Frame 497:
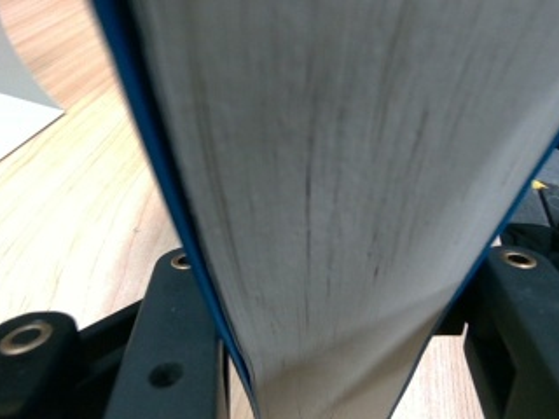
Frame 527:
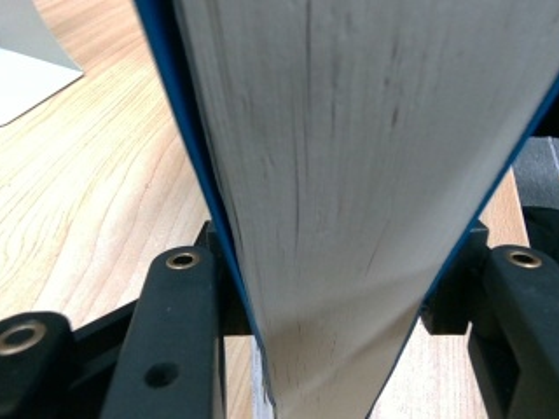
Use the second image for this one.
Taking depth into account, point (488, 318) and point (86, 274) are 180 mm apart.
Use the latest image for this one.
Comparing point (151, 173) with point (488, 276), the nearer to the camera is point (488, 276).
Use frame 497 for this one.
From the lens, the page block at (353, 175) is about 51 mm away.
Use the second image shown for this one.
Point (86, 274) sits 192 mm from the camera.
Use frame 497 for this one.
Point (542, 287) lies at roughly 66 mm from the camera.
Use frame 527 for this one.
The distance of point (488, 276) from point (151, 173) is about 213 mm.
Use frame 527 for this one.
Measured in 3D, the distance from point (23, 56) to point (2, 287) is 229 mm.
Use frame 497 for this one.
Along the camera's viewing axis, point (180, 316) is 66 mm out.
